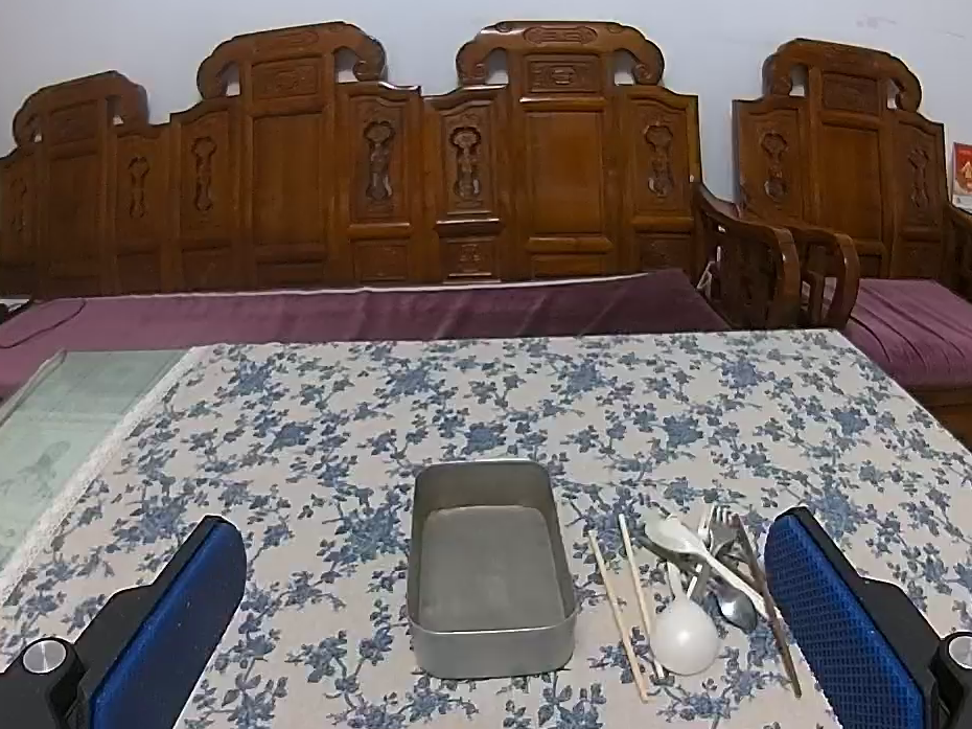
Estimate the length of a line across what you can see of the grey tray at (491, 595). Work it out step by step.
True size ≈ 13.7 cm
Edges: (409, 574), (567, 565)
Size in pixels = sqrt((567 - 409)^2 + (574 - 565)^2) = 158 px
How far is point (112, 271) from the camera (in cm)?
159.1
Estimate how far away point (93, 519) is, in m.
0.568
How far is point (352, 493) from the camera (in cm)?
63.9
